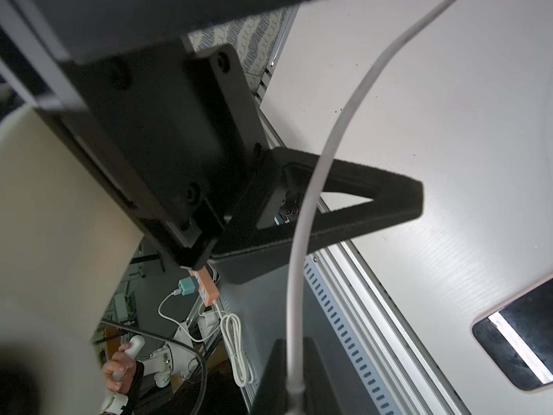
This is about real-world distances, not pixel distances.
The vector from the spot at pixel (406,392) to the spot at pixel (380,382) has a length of 41 mm.
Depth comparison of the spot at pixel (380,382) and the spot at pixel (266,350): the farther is the spot at pixel (266,350).
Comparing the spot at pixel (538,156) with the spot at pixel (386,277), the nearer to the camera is the spot at pixel (538,156).
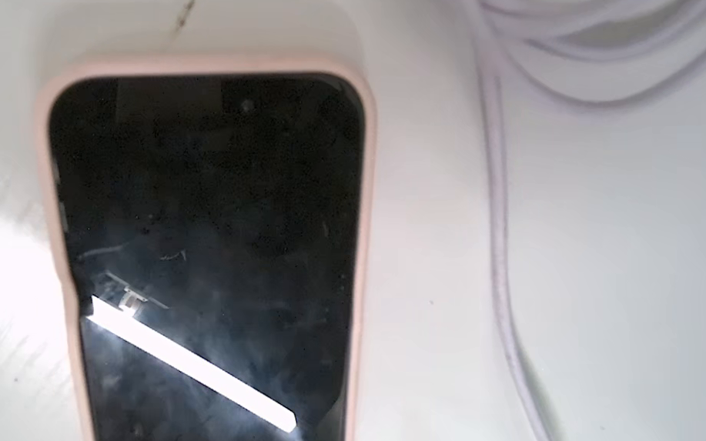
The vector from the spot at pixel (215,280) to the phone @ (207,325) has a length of 12 mm.
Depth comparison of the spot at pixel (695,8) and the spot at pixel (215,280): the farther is the spot at pixel (695,8).
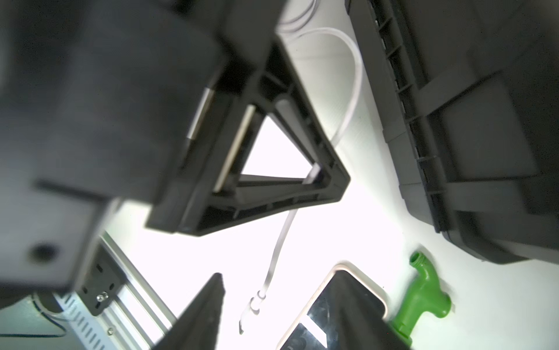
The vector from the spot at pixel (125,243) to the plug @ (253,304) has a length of 226 mm.
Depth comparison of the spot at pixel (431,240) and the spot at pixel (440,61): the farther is the spot at pixel (431,240).
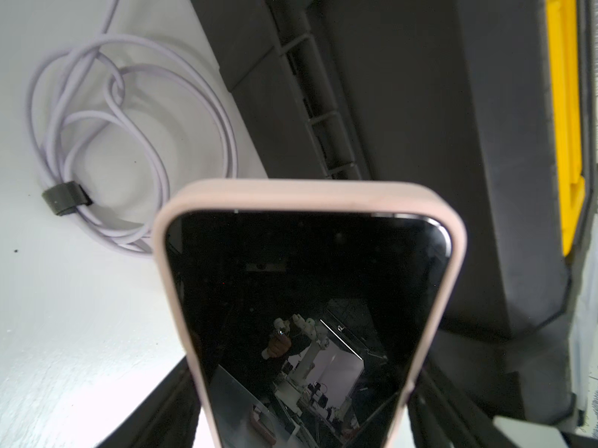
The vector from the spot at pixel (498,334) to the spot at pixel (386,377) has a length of 83 mm.
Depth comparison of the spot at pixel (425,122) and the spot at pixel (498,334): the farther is the spot at pixel (498,334).
